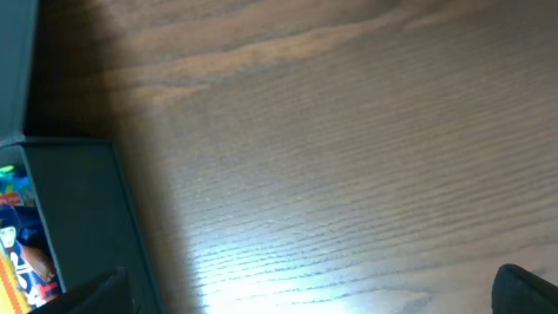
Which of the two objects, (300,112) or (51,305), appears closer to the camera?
(51,305)

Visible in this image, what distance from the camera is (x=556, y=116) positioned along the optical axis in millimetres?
240

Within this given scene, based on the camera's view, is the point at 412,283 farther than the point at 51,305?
Yes

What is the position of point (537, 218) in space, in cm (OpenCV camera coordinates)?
(17.5, 4.2, 24.5)

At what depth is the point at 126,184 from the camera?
28.5 centimetres

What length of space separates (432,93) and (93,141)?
0.752ft

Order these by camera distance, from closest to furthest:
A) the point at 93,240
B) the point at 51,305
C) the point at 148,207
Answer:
the point at 51,305 < the point at 93,240 < the point at 148,207

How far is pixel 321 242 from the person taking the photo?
267mm

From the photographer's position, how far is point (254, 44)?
0.875 ft

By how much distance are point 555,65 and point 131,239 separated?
0.311 m

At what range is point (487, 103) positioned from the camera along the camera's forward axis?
246mm

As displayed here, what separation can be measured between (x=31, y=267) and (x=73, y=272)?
0.026m

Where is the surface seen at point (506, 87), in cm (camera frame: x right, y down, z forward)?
(15.2, -4.6, 24.4)

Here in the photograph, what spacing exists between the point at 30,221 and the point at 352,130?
19.9cm

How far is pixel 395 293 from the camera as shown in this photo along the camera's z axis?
261 mm

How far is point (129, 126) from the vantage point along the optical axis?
28.3 cm

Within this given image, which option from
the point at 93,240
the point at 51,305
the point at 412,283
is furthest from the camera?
the point at 412,283

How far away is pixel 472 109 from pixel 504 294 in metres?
0.190

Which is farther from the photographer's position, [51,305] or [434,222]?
[434,222]

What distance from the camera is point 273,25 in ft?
0.867

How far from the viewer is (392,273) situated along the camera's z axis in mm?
260

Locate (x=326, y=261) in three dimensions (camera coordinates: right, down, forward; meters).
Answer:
(0.034, 0.073, 0.267)

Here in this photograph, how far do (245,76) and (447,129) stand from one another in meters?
0.143
